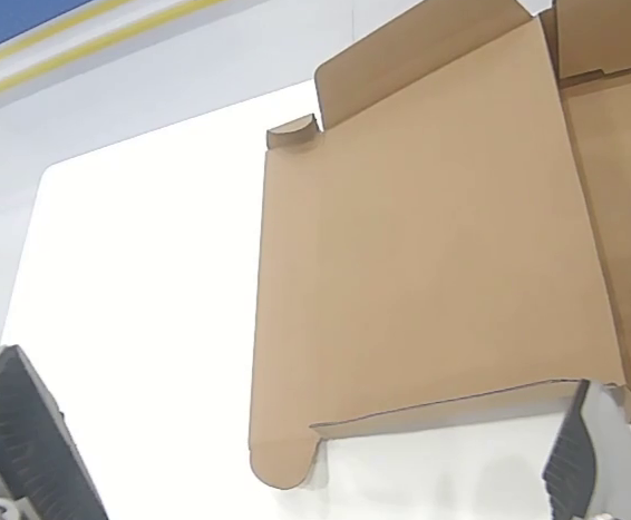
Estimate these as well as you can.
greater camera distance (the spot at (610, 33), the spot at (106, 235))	the spot at (106, 235)
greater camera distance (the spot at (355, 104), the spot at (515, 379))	the spot at (355, 104)
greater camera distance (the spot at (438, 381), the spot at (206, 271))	the spot at (206, 271)
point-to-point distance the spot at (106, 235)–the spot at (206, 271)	6.2 inches
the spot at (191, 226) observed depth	22.1 inches
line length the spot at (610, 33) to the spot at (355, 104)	8.3 inches
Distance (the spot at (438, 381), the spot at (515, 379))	1.9 inches
